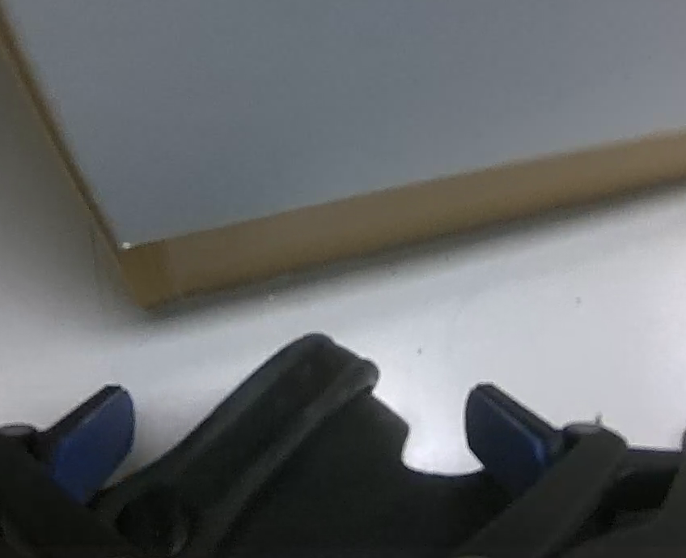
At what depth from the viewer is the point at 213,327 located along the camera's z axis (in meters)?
0.227

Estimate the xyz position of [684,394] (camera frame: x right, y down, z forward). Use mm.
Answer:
(159, 54, 241)

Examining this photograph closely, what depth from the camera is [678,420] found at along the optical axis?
0.236m

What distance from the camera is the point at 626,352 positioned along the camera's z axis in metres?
0.245

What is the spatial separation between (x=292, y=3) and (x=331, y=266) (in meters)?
0.148

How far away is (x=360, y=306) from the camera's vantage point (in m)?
0.238

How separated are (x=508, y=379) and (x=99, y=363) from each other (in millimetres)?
162

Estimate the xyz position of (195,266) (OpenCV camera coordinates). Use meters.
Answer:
(-0.052, -0.004, 0.208)

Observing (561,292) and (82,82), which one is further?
(561,292)

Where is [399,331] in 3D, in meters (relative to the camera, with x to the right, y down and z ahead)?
(0.022, 0.021, 0.236)

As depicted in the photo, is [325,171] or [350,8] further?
[325,171]

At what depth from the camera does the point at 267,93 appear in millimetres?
123

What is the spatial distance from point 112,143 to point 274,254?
0.103 meters

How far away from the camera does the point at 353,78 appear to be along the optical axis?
0.420 ft

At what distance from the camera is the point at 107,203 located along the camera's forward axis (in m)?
0.141

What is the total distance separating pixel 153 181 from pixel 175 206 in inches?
0.58

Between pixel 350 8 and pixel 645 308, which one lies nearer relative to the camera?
pixel 350 8

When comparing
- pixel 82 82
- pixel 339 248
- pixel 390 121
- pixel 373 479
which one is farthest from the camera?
pixel 339 248

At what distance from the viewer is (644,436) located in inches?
9.12

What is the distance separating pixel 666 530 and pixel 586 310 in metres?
0.198

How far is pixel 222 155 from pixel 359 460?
117mm

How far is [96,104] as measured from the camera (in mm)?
109

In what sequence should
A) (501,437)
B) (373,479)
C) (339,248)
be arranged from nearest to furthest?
(501,437)
(373,479)
(339,248)
